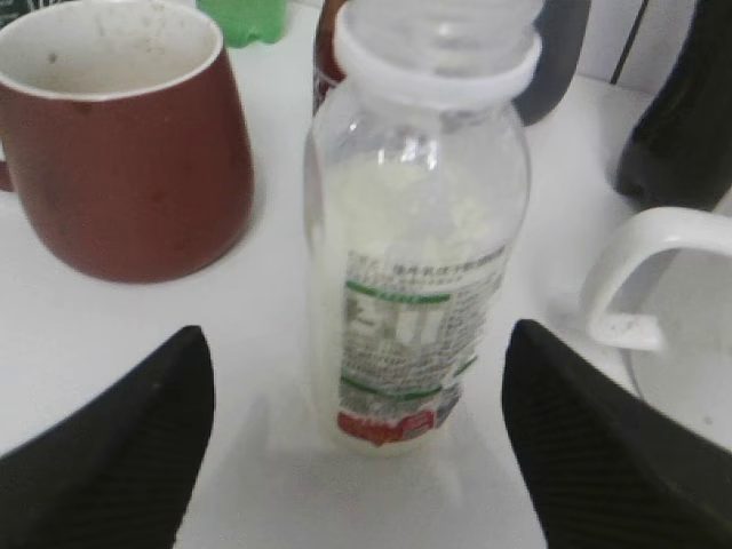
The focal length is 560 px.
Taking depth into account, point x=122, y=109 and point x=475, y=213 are 11.9 cm apart.
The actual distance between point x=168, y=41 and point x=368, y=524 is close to 19.4 cm.
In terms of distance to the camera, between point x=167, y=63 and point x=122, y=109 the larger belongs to point x=167, y=63.
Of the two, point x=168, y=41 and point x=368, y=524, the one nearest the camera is point x=368, y=524.
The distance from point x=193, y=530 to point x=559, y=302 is 15.8 cm.
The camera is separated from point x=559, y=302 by 23.1 cm.
